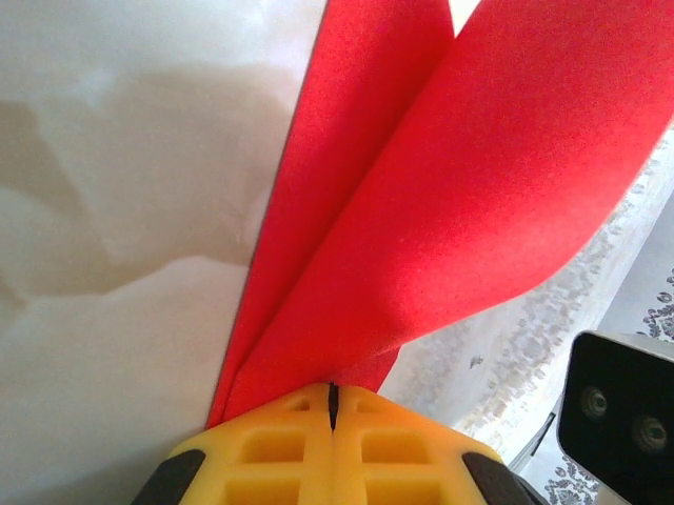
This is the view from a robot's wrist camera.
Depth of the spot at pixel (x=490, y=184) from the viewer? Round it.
7 centimeters

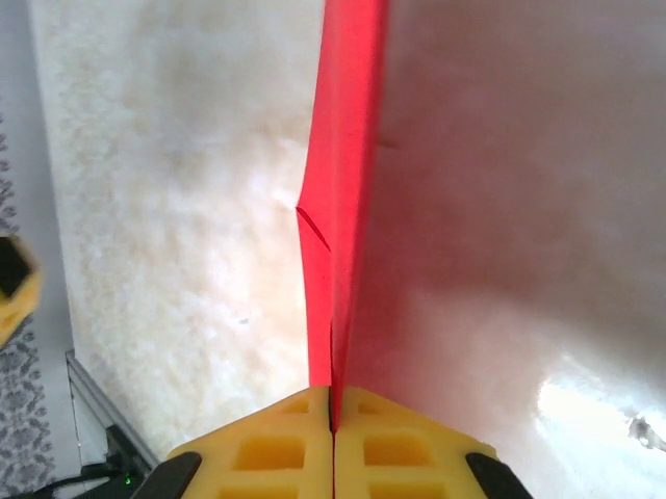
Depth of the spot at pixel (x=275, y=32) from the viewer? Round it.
17 centimeters

